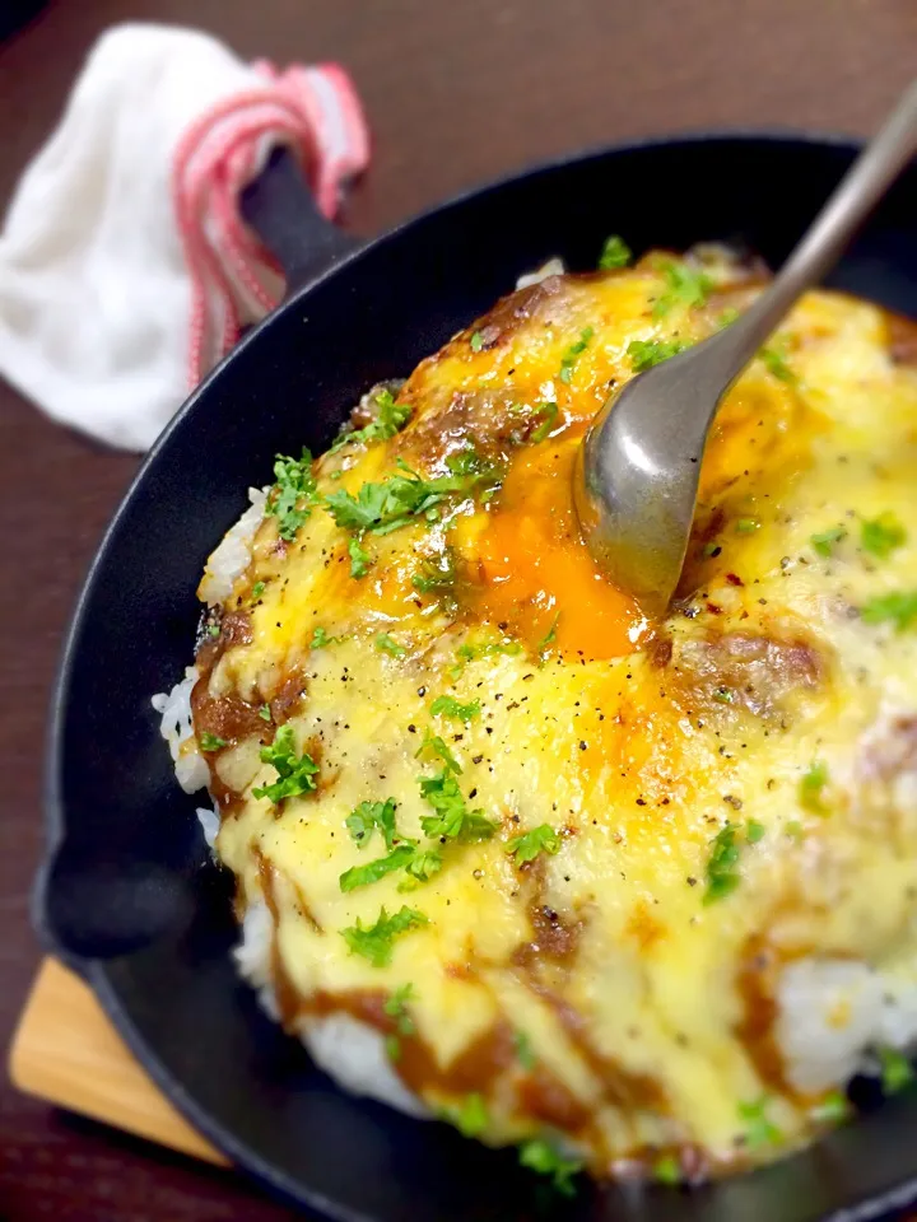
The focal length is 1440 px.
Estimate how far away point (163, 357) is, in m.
0.358
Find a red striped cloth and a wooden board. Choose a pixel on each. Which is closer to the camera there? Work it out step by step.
Red striped cloth: at (233, 167), depth ≈ 32.7 cm
Wooden board: at (91, 1066), depth ≈ 28.9 cm
Depths: 28.9 < 32.7
Answer: wooden board
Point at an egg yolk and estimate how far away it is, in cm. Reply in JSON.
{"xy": [549, 564], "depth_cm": 26.6}
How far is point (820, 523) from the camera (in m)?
0.249
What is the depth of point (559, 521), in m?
0.268
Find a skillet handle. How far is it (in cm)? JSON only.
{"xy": [292, 222], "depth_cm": 31.7}
